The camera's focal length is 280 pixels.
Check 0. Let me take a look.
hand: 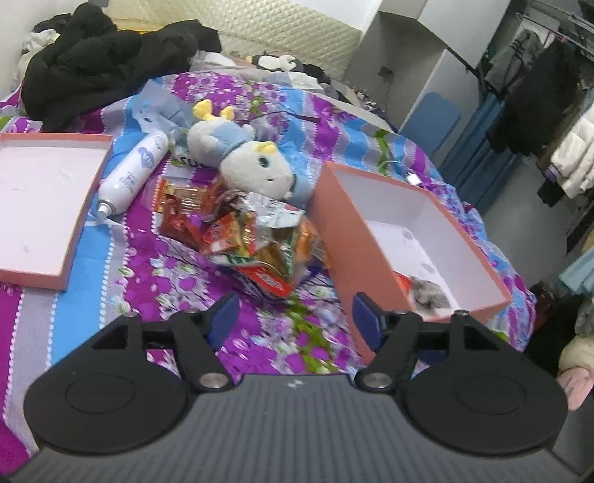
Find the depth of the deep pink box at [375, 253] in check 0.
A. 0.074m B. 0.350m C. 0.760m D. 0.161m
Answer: B. 0.350m
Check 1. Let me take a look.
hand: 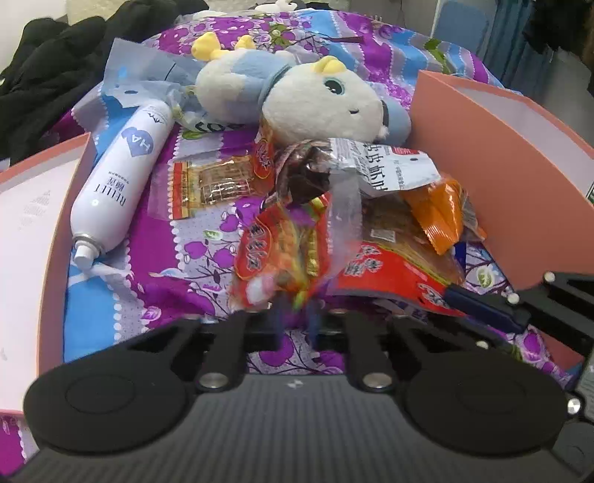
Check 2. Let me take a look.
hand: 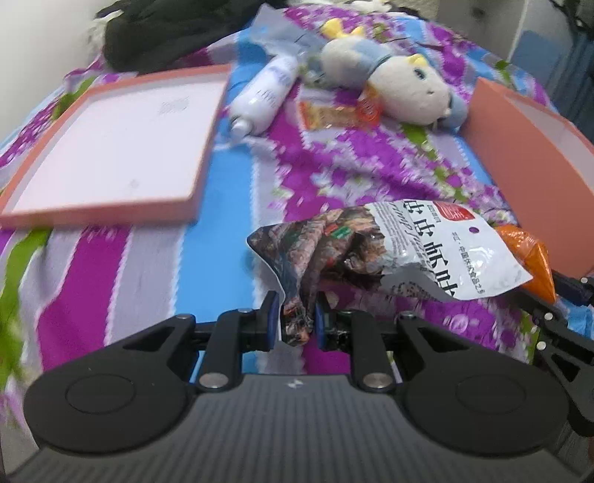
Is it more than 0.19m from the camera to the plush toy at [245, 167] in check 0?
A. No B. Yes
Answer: B. Yes
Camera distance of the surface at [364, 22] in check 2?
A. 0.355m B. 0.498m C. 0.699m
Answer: B. 0.498m
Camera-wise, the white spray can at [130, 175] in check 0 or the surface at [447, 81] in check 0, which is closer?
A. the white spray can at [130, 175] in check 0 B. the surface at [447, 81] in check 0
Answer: A. the white spray can at [130, 175] in check 0
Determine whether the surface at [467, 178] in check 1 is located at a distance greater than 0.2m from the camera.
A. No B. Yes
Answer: B. Yes
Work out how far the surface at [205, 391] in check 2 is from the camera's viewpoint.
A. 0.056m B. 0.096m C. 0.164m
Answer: A. 0.056m
